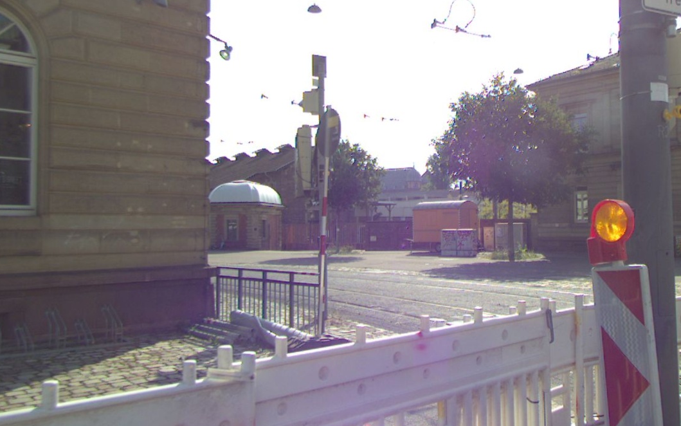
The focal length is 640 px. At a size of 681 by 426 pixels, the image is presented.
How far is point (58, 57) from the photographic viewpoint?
9316 millimetres

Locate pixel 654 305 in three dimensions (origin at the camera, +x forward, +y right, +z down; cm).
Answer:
(1303, 670, 191)

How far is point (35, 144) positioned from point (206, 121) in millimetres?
2471

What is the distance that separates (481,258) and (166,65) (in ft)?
94.1

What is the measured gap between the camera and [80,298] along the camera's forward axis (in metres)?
9.40

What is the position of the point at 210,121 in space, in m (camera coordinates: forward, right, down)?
(10.71, -2.09, -1.44)

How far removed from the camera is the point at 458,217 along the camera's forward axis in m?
37.2

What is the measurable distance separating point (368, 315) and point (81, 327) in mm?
5449

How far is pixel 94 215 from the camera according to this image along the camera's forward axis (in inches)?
376

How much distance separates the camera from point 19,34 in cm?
934

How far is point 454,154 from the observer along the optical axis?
30.3 metres

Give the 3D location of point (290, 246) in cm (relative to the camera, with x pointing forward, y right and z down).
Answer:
(4992, -367, 246)

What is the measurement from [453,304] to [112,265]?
763cm

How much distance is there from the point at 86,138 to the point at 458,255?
2729 centimetres

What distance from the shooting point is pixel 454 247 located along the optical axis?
114 feet

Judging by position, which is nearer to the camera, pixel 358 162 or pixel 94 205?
pixel 94 205

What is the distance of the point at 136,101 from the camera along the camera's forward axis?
9.95 m

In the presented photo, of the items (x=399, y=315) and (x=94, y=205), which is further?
(x=399, y=315)

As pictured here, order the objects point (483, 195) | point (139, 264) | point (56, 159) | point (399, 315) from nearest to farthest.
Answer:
point (56, 159)
point (139, 264)
point (399, 315)
point (483, 195)

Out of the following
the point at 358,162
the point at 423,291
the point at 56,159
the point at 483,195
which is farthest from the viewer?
the point at 358,162

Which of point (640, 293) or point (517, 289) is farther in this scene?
point (517, 289)

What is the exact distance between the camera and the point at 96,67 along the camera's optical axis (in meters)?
9.63

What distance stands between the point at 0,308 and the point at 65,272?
35.7 inches
